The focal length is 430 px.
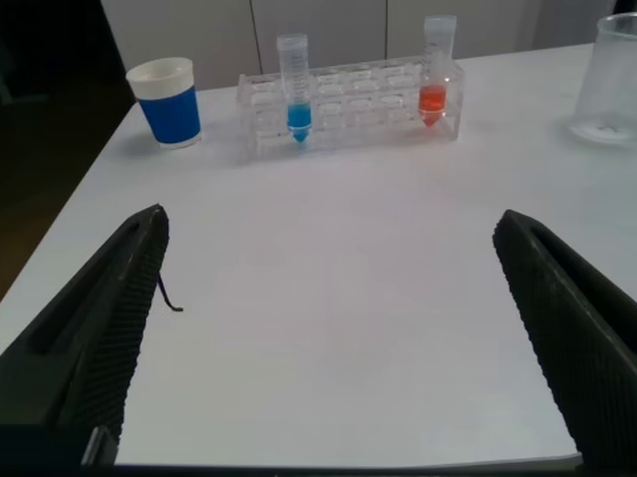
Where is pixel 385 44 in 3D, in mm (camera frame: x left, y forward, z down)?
(-208, 1354, -609)

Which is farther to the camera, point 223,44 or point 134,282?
point 223,44

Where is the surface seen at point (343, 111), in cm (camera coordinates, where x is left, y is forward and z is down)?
(-2.6, 46.0, -13.5)

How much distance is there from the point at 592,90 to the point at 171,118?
0.450m

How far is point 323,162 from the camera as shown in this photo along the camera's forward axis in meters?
0.468

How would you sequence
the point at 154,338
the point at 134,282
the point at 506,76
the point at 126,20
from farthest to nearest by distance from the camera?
the point at 126,20 > the point at 506,76 > the point at 154,338 > the point at 134,282

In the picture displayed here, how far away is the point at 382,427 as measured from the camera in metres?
0.250

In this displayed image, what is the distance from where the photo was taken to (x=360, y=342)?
0.294 m

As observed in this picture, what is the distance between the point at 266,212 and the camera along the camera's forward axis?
1.343ft

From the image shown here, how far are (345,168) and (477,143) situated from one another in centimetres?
14.7

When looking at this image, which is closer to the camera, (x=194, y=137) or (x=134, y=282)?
(x=134, y=282)

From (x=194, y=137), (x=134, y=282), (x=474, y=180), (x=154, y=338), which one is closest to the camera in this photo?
(x=134, y=282)

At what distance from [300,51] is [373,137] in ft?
0.411

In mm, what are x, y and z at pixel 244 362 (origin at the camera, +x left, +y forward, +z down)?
(50, 288, 84)

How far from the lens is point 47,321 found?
7.4 centimetres

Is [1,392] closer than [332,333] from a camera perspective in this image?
Yes

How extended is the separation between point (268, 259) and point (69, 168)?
86.07 inches

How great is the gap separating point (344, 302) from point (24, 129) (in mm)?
2974

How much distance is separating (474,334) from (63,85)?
3636mm

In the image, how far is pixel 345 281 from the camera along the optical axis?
33.6cm

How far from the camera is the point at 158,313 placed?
0.325 meters

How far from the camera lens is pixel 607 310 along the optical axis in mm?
87

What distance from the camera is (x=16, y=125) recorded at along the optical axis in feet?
8.519
